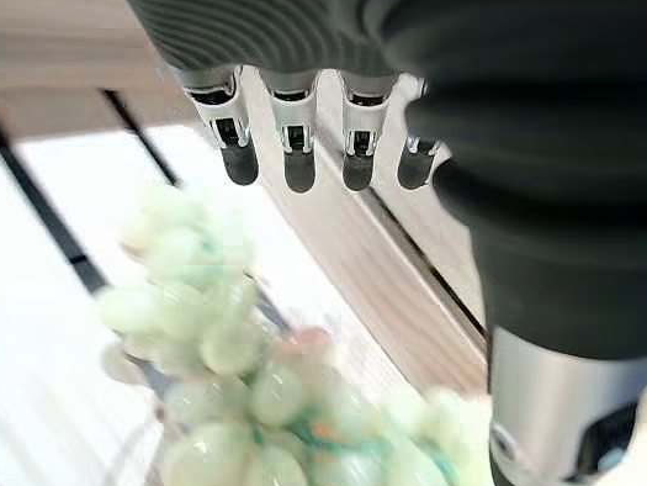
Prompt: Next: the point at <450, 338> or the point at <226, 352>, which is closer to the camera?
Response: the point at <226, 352>

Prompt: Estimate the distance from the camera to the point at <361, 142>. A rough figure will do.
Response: 16 centimetres

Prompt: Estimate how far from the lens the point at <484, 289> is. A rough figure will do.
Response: 6 centimetres

